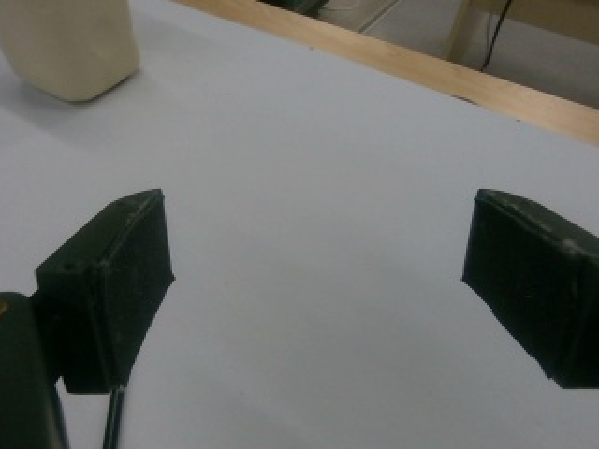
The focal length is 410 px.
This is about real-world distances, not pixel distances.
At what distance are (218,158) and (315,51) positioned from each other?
178 mm

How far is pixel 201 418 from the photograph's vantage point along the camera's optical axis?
0.182 metres

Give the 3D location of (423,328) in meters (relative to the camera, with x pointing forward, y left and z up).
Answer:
(0.219, -0.067, -0.056)

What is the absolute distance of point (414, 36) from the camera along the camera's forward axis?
6.318 feet

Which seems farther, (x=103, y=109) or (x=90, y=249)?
(x=103, y=109)

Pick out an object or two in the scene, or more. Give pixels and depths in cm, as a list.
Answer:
- cup [62, 43]: 27.5 cm

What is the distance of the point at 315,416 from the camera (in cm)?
18.7

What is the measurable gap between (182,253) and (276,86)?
0.612 ft

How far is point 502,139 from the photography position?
0.329 m

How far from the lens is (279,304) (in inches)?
8.74

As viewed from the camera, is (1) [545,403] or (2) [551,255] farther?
(1) [545,403]

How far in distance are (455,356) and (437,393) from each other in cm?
2.4

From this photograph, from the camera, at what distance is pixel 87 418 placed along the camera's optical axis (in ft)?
0.585

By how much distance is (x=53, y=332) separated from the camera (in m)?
0.070

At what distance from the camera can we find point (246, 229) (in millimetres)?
253

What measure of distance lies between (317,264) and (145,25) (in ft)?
1.079

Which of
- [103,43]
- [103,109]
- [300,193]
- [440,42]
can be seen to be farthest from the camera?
[440,42]

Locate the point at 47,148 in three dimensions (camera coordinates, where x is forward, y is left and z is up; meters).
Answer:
(0.285, 0.181, 0.055)
